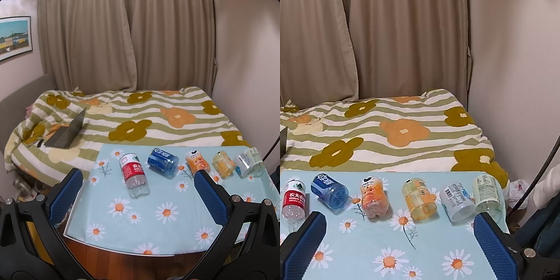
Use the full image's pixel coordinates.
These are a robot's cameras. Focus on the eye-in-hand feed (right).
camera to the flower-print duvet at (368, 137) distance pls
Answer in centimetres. 92.6 cm
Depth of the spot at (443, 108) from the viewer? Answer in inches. 50.5 in
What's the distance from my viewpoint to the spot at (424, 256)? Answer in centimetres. 30.2 cm
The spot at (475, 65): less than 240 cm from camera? yes
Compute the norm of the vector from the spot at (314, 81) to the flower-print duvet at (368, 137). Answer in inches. 38.6 in
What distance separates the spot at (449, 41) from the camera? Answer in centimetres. 138.7 cm
